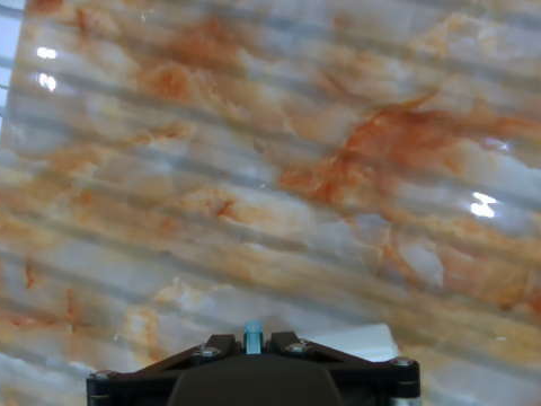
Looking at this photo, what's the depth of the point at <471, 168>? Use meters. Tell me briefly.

The point at <471, 168> lies at roughly 0.379 m from the camera.

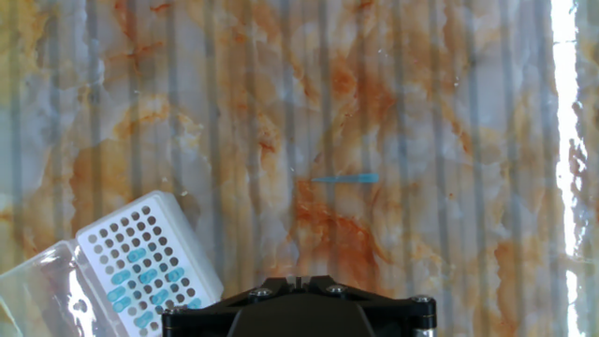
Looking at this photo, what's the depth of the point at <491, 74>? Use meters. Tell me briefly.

The point at <491, 74> lies at roughly 0.467 m from the camera.

